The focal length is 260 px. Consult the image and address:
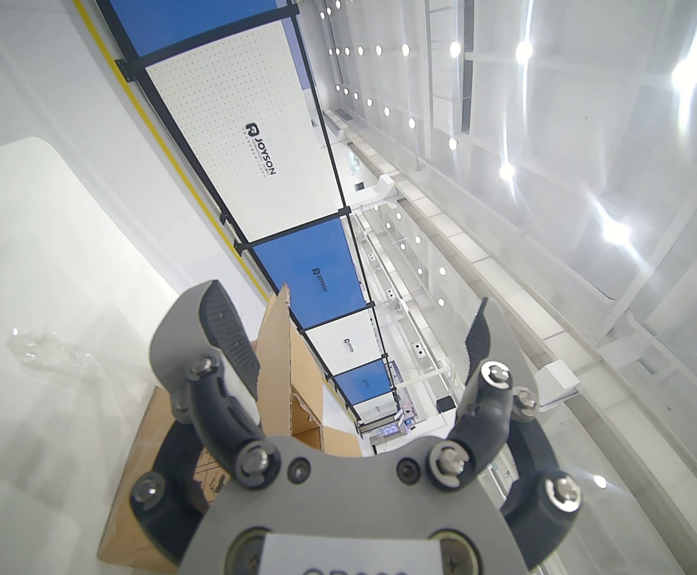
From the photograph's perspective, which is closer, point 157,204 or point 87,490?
point 87,490

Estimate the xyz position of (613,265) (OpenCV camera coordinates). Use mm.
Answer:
(6582, -553, 6239)

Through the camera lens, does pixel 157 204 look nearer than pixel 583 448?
Yes

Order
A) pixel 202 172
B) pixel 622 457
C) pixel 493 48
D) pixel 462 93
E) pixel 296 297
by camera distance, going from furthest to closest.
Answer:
pixel 462 93 > pixel 493 48 > pixel 622 457 > pixel 296 297 > pixel 202 172

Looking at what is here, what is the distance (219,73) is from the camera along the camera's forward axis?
1.679 metres

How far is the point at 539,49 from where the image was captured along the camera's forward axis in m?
5.712

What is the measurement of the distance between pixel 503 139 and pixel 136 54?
9286 millimetres

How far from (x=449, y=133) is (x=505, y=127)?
2240mm

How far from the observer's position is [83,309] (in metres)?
0.309

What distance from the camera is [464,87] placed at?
837.3 centimetres

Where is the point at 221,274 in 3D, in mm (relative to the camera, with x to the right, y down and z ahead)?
(-1085, -111, 2089)

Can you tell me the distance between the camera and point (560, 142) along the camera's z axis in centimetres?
639.6

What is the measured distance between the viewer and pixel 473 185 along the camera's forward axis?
950.0 centimetres

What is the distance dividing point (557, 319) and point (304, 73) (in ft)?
29.497

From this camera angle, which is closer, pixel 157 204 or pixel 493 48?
pixel 157 204

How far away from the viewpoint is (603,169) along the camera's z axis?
18.668ft

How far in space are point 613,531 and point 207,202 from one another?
1133.1 cm

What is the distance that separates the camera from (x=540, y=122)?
663.1 cm

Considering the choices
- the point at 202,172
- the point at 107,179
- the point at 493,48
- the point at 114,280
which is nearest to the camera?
the point at 114,280

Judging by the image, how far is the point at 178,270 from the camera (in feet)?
5.069

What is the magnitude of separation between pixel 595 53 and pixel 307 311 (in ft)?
25.463

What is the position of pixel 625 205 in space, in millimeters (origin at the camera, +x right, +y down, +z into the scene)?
(6226, -1900, 5532)

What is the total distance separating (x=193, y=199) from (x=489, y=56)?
375.27 inches
